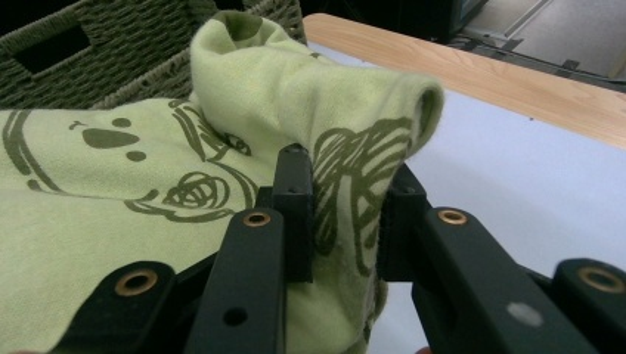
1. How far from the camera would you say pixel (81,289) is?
approx. 0.09 m
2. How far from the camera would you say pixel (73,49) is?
approx. 0.44 m
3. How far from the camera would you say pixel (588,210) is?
approx. 0.23 m
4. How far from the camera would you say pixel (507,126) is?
approx. 0.30 m
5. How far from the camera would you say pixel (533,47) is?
approx. 1.44 m
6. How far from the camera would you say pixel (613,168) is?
approx. 0.25 m
